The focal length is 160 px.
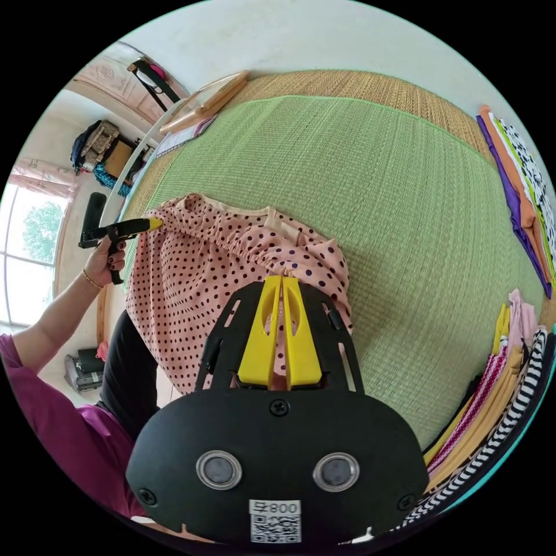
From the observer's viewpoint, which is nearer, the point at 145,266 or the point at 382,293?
the point at 382,293

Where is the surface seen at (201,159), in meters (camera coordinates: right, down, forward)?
(-0.222, -0.344, 0.345)

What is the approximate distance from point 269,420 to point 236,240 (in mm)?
231

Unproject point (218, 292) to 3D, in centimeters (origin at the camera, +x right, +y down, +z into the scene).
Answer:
(-9.6, 1.5, 23.9)

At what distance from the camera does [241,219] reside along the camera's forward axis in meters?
0.256

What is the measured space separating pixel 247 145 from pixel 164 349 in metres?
0.478

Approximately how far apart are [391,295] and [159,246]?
0.459m

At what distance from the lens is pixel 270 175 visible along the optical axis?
0.259m

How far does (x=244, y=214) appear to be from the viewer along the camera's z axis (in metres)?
0.262

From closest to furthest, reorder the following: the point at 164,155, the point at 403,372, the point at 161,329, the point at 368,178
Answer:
the point at 403,372 → the point at 368,178 → the point at 161,329 → the point at 164,155

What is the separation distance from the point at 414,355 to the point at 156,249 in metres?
0.527

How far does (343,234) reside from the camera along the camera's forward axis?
0.681ft

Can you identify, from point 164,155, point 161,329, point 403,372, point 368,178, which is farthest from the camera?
point 164,155

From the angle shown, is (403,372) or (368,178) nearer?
(403,372)

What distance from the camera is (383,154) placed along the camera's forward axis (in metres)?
0.190

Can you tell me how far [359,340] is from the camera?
0.609 feet

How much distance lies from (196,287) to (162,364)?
0.192 meters

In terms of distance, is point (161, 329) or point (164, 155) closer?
point (161, 329)

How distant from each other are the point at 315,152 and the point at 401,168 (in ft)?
0.498

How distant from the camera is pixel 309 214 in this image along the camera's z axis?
0.227 m

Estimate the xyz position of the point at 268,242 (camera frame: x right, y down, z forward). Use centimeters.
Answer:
(-1.6, -5.3, 21.1)

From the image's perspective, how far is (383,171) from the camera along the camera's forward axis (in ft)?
0.628

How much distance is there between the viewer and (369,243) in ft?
0.638
